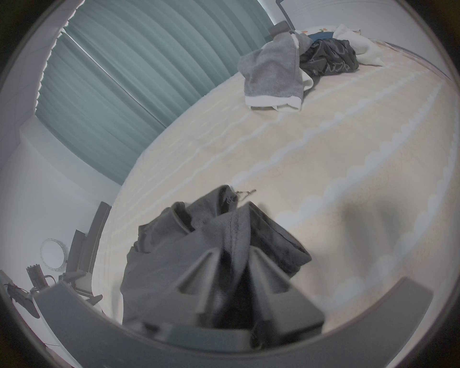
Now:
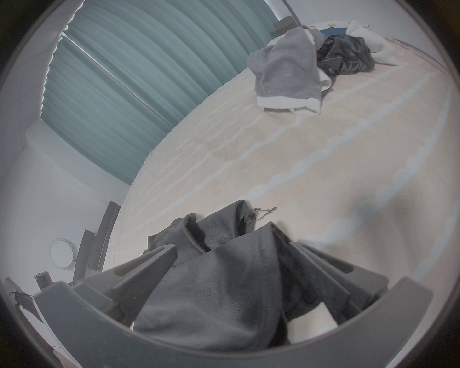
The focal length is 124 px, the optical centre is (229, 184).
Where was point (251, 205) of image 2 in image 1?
[233, 189]
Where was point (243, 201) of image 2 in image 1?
[226, 186]
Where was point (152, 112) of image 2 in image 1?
[145, 112]
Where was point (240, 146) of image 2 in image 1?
[227, 140]
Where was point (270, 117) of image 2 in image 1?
[256, 114]
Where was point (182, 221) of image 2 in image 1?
[171, 208]
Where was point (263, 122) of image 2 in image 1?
[249, 119]
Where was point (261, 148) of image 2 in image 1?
[245, 142]
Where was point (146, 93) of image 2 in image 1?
[140, 93]
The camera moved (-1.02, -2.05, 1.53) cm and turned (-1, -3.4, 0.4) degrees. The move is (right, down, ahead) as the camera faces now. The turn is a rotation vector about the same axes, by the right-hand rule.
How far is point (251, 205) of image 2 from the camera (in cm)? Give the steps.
Same point in image 1: (233, 189)
Lens distortion: small
With the camera's turn undone = (233, 189) rotated by (1, 3.4, -0.4) degrees = (240, 187)
Parallax in y = 187 - 205 = -18 px
Pixels from centre = 187 - 184 = 3 px
Depth = (focal length * move down - pixels from centre * move ahead) / parallax = (124 * (-2.05) - 3 * 1.53) / (-18) = (-254.2 - 4.59) / (-18) = -258.79 / (-18) = 14.4 cm
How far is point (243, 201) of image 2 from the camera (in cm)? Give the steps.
Same point in image 1: (226, 186)
Lens distortion: small
With the camera's turn undone = (226, 186) rotated by (1, 3.4, -0.4) degrees = (233, 184)
Parallax in y = 184 - 201 = -17 px
Pixels from centre = 184 - 184 = 0 px
Depth = (focal length * move down - pixels from centre * move ahead) / parallax = (124 * (-2.05) - 0 * 1.53) / (-17) = (-254.2 - 0) / (-17) = -254.2 / (-17) = 15.0 cm
